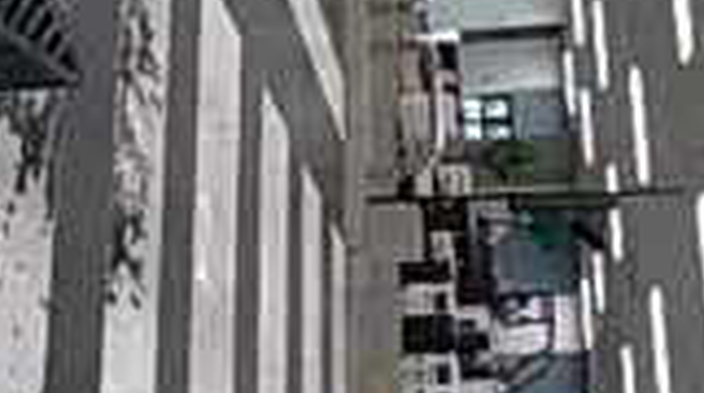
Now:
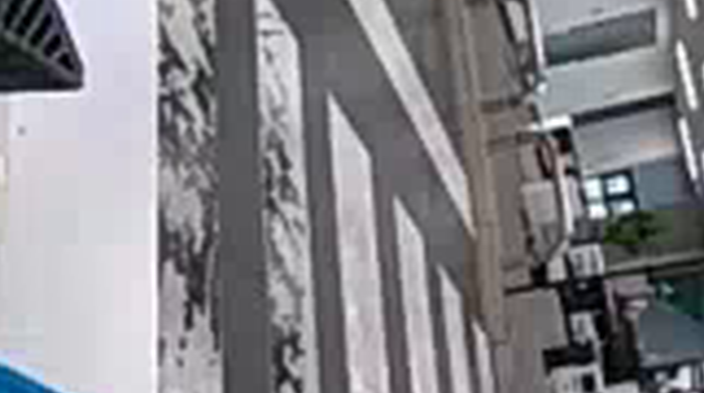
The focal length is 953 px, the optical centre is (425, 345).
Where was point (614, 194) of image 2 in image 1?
[492, 117]
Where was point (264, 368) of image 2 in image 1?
[101, 246]
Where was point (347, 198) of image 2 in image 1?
[212, 80]
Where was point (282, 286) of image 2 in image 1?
[129, 162]
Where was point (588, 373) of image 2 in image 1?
[441, 291]
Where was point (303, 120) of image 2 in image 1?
out of view
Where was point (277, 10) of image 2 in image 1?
out of view
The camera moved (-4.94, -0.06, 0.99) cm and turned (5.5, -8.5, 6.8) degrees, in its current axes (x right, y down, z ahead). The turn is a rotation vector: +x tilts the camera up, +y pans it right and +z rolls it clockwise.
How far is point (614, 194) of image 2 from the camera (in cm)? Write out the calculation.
In image 1: (492, 117)
Lens distortion: small
With the camera's turn undone = (492, 117) rotated by (-5.5, 8.5, -6.8) degrees = (611, 194)
Shift in x = 611 - 614 = -3 px, too small to triangulate
Depth by eye ≈ 1164.2 cm
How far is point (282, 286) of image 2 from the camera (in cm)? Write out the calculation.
In image 1: (129, 162)
Lens distortion: small
With the camera's turn undone = (129, 162) rotated by (-5.5, 8.5, -6.8) degrees = (267, 286)
Shift in x = 267 - 282 = -15 px
Pixels from centre = 267 - 425 = -158 px
Depth = (focal length * move right - pixels from centre * move ahead) / shift = (953 * (-4.94) - (-158) * 0.99) / (-15) = (-4707.82 - (-156.42)) / (-15) = -4551.4 / (-15) = 303.4 cm
